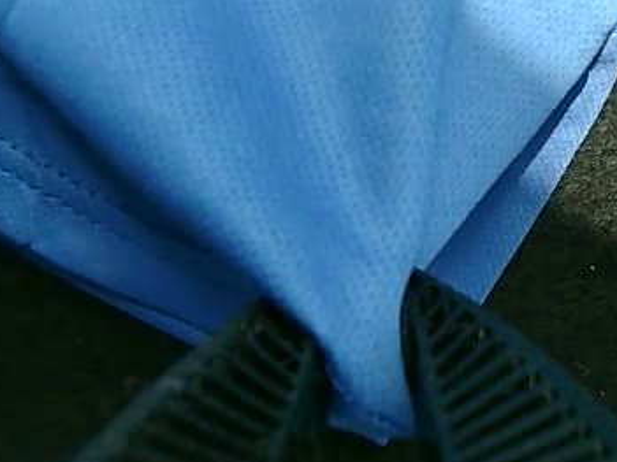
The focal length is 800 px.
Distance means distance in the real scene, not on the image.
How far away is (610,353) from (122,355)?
11.5 cm

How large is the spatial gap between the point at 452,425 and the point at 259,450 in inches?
0.90

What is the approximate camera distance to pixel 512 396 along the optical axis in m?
0.099

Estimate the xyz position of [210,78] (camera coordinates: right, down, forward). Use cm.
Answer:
(-1.6, -2.5, 13.0)

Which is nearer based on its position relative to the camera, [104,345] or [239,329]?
[239,329]

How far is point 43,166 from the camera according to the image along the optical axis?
0.519 feet

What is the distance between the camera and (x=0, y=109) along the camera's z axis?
6.27 inches

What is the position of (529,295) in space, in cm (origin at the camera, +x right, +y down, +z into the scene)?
(5.2, 1.6, 18.7)

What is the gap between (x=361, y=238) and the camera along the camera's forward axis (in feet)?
0.412

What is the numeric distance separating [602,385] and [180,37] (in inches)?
5.22

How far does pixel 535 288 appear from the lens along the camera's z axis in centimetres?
18.7

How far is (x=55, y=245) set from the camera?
0.535 ft

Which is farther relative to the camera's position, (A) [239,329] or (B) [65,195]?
(B) [65,195]

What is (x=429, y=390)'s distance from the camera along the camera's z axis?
0.103m

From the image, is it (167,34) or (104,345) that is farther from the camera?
(104,345)

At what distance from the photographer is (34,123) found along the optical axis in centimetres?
15.5

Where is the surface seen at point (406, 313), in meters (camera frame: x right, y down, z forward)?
(0.015, 0.013, 0.123)

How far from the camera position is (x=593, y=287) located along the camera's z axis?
0.187 m

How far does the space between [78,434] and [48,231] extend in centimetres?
5.6

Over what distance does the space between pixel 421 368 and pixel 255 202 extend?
0.121 feet

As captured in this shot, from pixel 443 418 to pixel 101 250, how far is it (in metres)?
0.087
